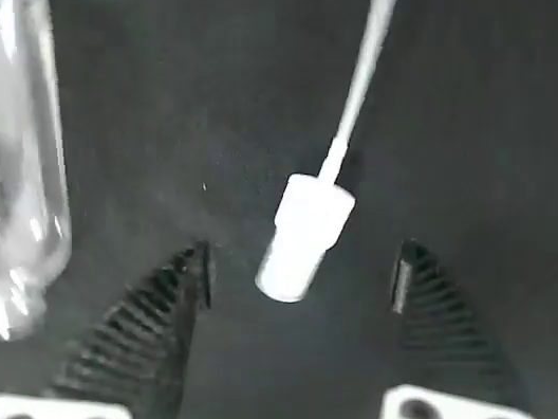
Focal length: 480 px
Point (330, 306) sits 188 mm from the camera.
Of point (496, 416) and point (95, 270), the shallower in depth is point (496, 416).
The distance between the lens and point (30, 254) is 171 mm.
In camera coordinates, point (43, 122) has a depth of 157 mm.
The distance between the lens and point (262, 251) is 179 mm.
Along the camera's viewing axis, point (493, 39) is 158 mm out.
